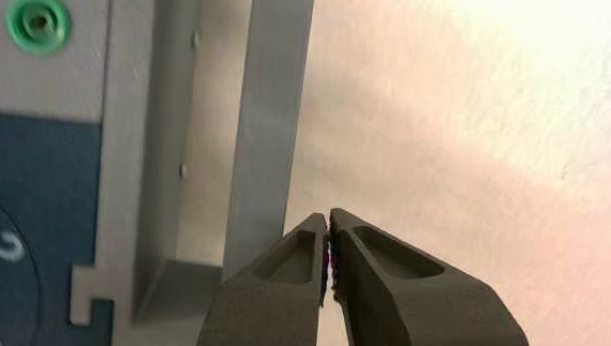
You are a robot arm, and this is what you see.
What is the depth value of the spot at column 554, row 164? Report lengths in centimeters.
22.1

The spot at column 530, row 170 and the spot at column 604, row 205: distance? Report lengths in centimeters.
4.5

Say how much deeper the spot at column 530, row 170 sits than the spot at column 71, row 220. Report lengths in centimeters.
10.2

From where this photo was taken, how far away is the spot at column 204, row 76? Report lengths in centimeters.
19.5

